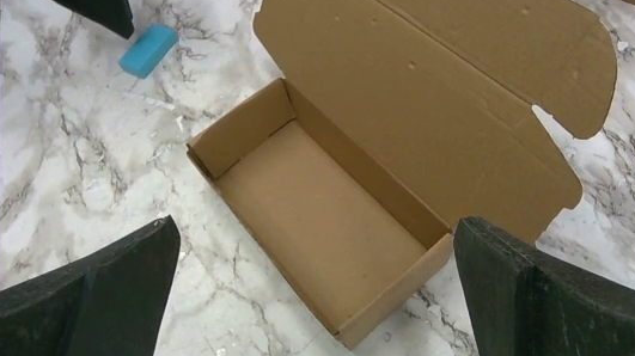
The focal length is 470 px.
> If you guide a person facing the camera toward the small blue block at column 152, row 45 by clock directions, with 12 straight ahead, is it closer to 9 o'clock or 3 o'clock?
3 o'clock
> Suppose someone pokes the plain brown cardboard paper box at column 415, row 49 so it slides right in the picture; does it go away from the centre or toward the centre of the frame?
away from the centre
